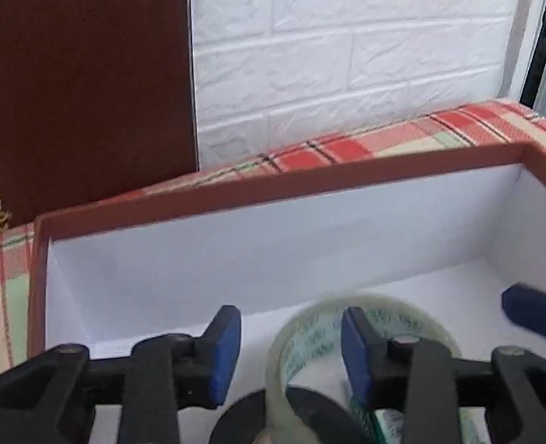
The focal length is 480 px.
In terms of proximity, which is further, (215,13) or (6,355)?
(215,13)

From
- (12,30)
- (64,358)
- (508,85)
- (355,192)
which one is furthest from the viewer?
(508,85)

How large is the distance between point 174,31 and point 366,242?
203 millimetres

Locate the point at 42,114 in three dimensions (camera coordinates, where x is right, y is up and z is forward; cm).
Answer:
(-16.4, 7.5, 30.9)

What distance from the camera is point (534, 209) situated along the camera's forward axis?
0.869ft

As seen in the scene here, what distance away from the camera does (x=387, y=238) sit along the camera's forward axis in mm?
276

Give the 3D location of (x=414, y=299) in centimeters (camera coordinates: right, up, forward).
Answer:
(9.1, -5.0, 29.9)

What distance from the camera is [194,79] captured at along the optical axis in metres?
0.385

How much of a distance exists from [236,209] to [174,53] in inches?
6.79

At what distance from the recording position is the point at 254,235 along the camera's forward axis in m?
0.241

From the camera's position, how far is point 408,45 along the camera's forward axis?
486 mm

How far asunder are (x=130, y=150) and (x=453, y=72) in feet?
1.324

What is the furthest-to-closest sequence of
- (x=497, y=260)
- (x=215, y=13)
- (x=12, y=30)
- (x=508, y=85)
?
(x=508, y=85) > (x=215, y=13) > (x=497, y=260) > (x=12, y=30)

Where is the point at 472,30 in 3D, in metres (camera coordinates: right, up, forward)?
(0.243, 0.234, 0.522)

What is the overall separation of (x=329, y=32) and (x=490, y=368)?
396mm

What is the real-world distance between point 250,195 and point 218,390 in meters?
0.135

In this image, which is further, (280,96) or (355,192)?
(280,96)

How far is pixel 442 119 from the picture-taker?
48.0 centimetres

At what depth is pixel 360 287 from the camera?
0.990 feet

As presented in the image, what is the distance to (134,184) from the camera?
38.3cm

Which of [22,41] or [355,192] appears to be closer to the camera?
[355,192]

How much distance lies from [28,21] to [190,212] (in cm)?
18.3

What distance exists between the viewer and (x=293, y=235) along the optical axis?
9.84 inches
